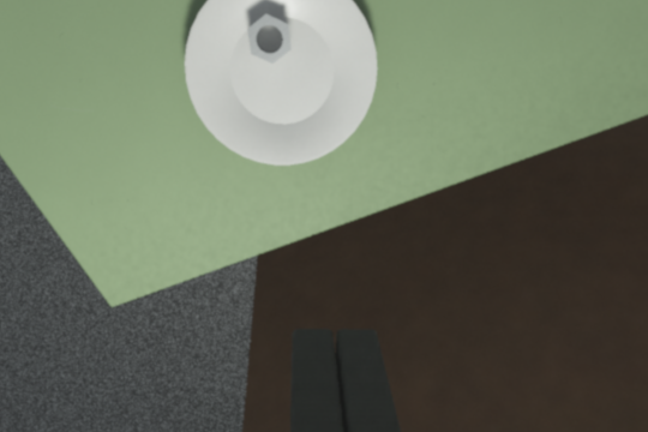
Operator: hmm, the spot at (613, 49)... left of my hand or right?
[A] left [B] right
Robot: [B] right
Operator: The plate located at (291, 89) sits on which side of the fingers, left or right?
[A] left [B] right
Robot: [A] left
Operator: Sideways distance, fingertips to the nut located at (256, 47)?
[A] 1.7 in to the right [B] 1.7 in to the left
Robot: [B] 1.7 in to the left
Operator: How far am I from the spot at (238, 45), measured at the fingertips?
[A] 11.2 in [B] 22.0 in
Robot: [A] 11.2 in
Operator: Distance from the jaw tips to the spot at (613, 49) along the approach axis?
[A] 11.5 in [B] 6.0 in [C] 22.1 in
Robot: [A] 11.5 in
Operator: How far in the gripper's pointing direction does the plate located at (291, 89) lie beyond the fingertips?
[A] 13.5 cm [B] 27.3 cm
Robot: [B] 27.3 cm
